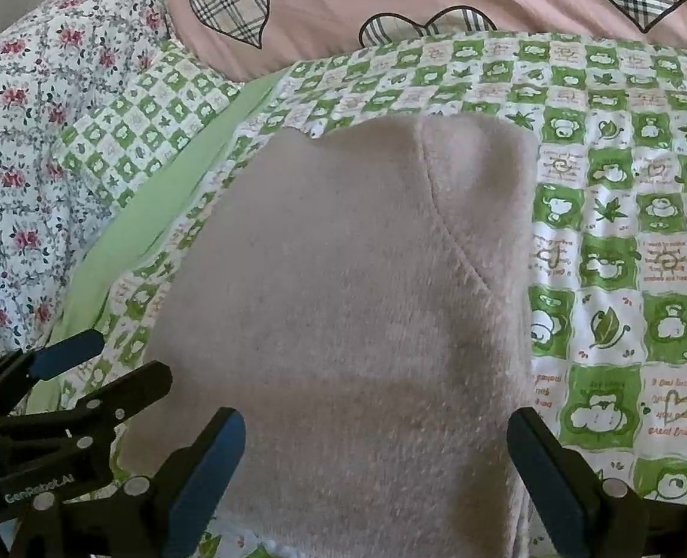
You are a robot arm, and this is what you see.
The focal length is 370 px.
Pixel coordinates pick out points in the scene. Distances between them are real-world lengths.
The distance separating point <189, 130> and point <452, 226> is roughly 61.4 centimeters.
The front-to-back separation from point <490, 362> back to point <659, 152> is 6.9 centimeters.
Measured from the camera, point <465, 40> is 37.4 centimeters away.
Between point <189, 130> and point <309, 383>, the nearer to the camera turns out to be point <309, 383>.
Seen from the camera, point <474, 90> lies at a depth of 32.2 centimeters.
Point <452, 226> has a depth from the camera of 17.6 centimeters.
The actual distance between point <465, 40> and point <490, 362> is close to 42.4 centimeters.
